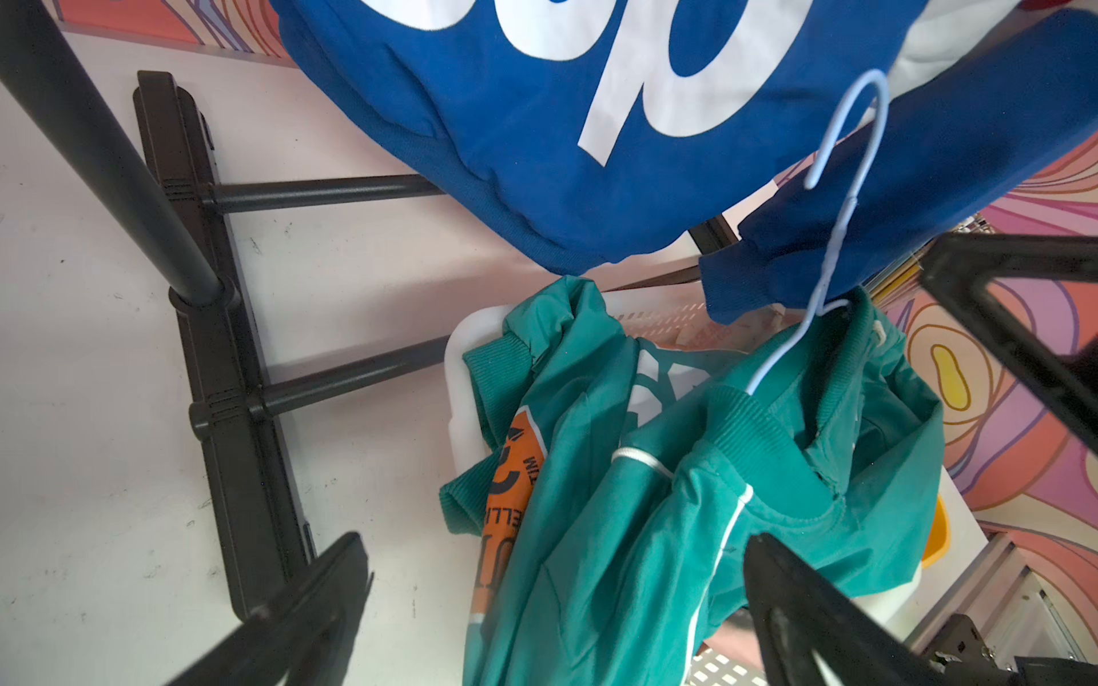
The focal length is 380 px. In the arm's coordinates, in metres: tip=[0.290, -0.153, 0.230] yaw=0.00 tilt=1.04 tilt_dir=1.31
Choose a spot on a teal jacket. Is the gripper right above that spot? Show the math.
Teal jacket: pixel (684, 465)
Going straight down, the gripper lands at: (471, 561)
Offset right in the picture ≈ 0.062 m
Offset up in the picture ≈ 0.028 m
Picture right, in the arm's axes = (cos(yaw), sin(yaw)) = (cos(0.00), sin(0.00)) = (1.000, 0.000)
Picture up, in the arm's axes = (-sin(yaw), cos(yaw)) = (0.000, 1.000)
Move = offset right × picture right + offset up × picture up = 0.062 × (1.000, 0.000) + 0.028 × (0.000, 1.000) = (0.062, 0.028) m
Target = tip + move = (0.290, -0.153) + (0.062, 0.028) = (0.352, -0.125) m
Distance to move = √(0.062² + 0.028²) = 0.068 m
Lined up (within 0.02 m)? 0.068 ≥ 0.02, so no
